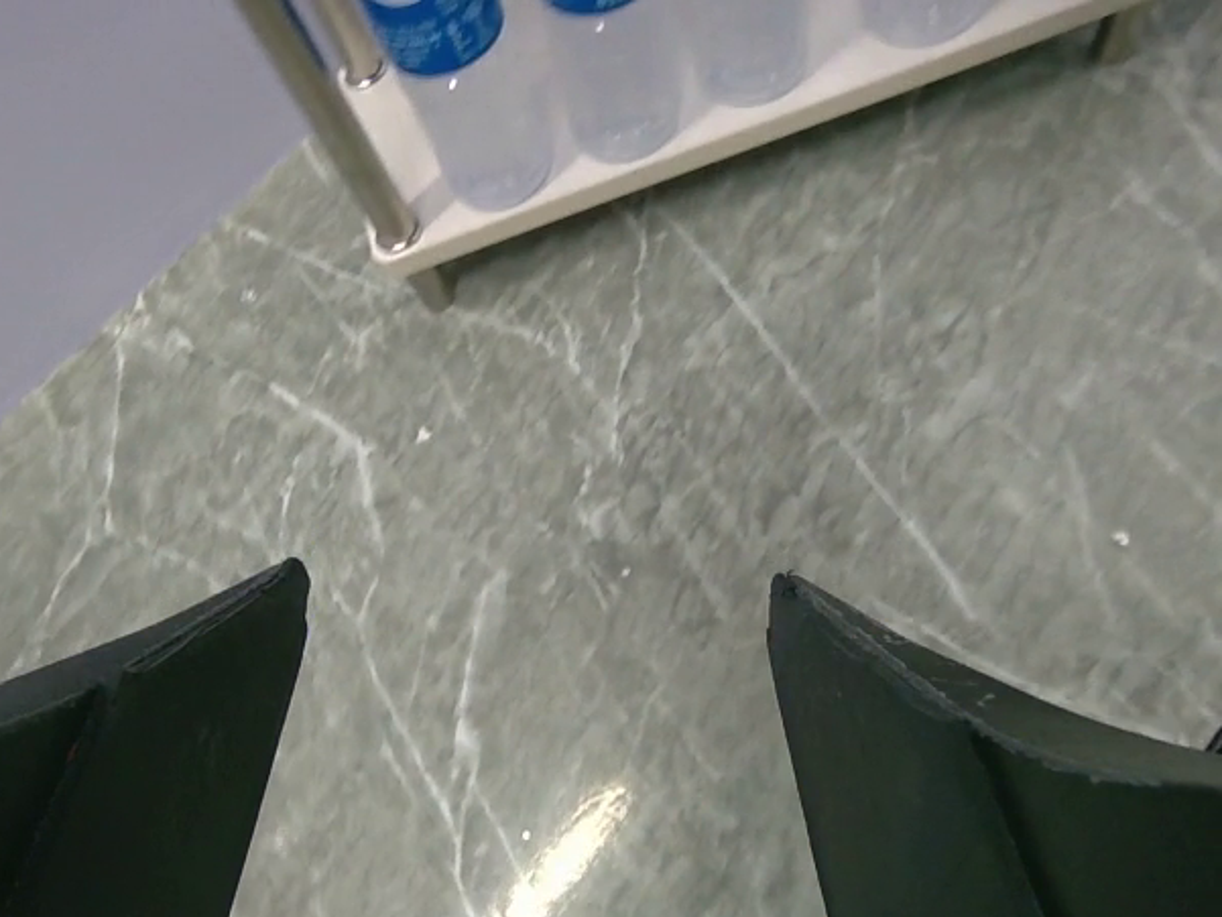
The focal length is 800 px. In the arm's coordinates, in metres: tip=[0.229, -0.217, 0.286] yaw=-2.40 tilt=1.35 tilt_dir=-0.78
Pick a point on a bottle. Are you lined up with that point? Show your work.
Bottle: pixel (474, 86)
Where the gripper would land if lowered straight down: (673, 773)
Offset right in the picture ≈ -0.073 m
Offset up in the picture ≈ 0.314 m
Picture right, in the arm's axes = (cos(yaw), sin(yaw)) = (cos(-2.40), sin(-2.40)) = (-0.737, -0.675)
Picture up, in the arm's axes = (-sin(yaw), cos(yaw)) = (0.675, -0.737)
Move = offset right * picture right + offset up * picture up = -0.073 * (-0.737, -0.675) + 0.314 * (0.675, -0.737) = (0.266, -0.182) m
New position = tip + move = (0.229, -0.217) + (0.266, -0.182) = (0.495, -0.399) m
Distance to move = sqrt(0.266^2 + (-0.182)^2) = 0.322 m
Lined up (within 0.02 m)? 0.322 >= 0.02, so no
